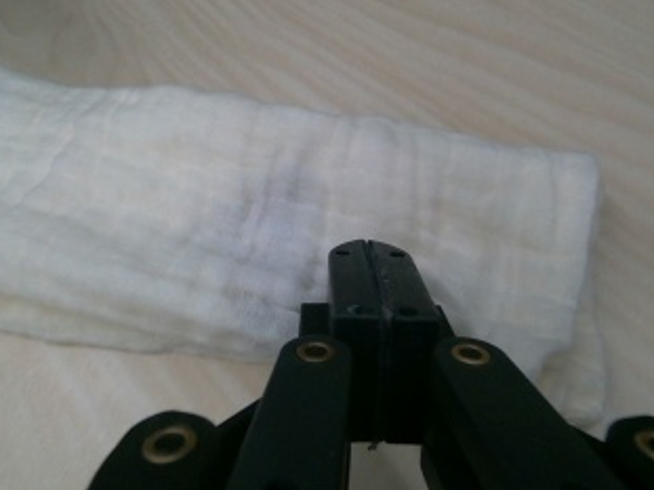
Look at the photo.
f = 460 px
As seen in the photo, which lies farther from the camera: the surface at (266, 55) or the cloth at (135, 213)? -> surface at (266, 55)
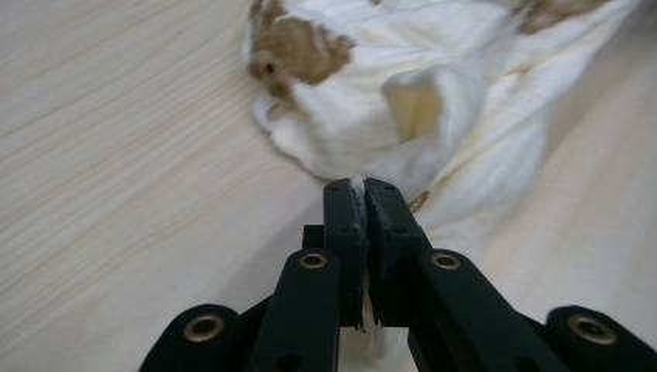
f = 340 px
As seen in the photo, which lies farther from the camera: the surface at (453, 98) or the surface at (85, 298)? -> surface at (85, 298)
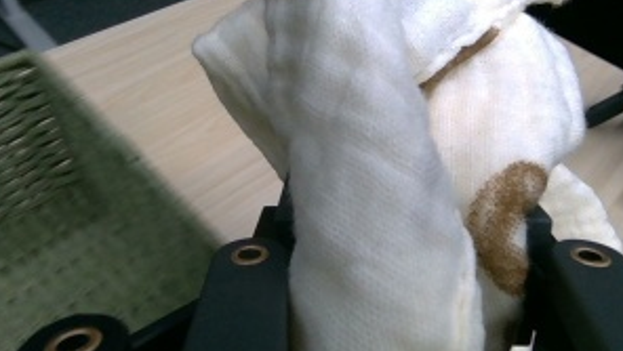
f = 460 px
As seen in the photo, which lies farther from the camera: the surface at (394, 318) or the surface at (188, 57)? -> surface at (188, 57)
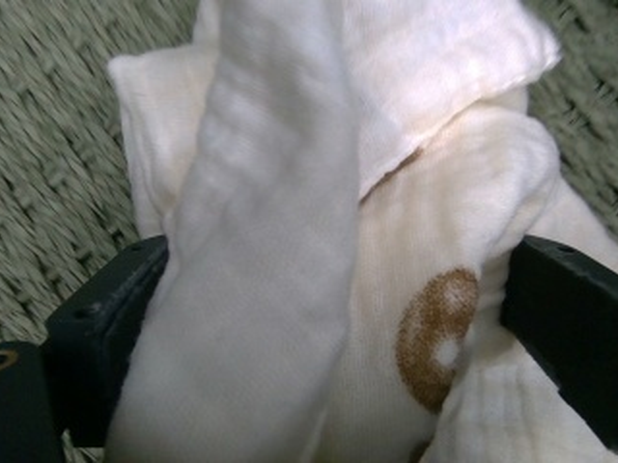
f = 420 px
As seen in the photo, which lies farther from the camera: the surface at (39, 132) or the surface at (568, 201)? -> surface at (39, 132)
